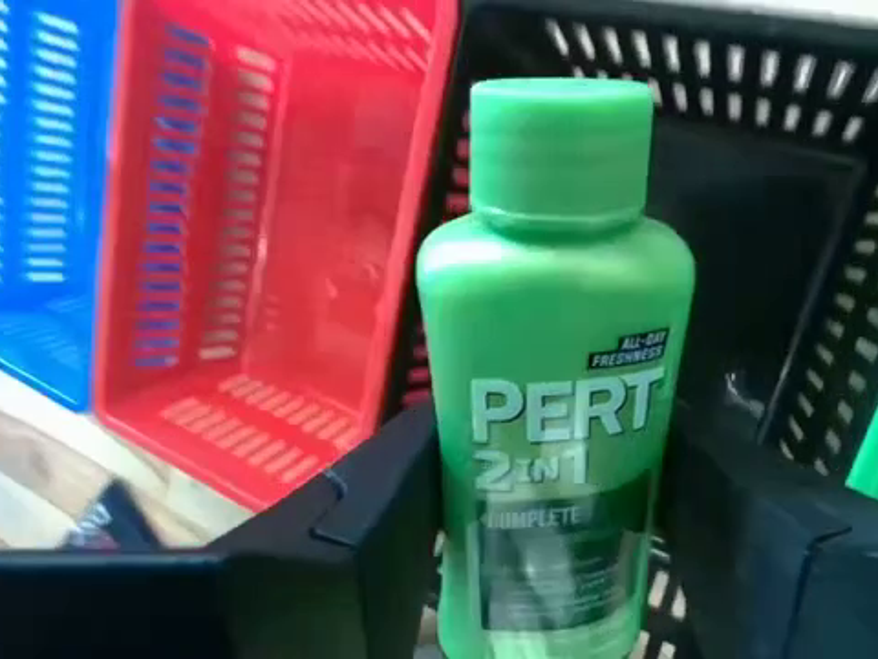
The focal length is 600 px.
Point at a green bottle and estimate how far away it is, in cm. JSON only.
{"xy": [553, 348], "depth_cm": 7.4}
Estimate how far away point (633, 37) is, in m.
0.13
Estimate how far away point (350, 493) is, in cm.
6.9
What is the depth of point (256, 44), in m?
0.20
